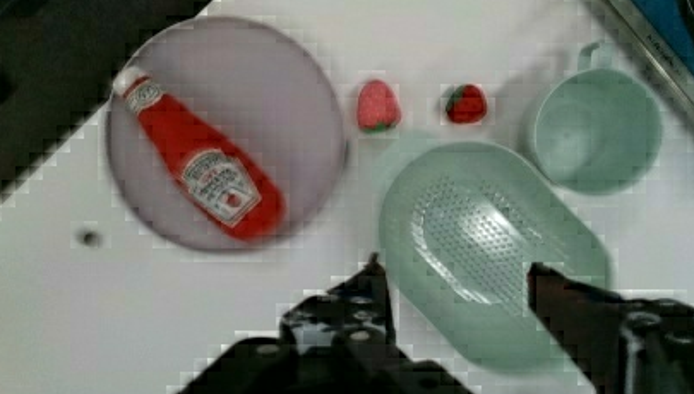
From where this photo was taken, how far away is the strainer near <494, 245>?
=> 57.1 cm
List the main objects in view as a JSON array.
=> ["ketchup bottle", "plate", "strawberry", "strawberry", "cup", "strainer", "gripper"]
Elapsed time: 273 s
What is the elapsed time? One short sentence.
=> The elapsed time is 273 s.
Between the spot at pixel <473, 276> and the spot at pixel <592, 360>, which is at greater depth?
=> the spot at pixel <473, 276>
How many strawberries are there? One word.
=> Two
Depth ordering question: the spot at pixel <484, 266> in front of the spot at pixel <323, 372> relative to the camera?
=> no
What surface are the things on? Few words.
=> A white tabletop
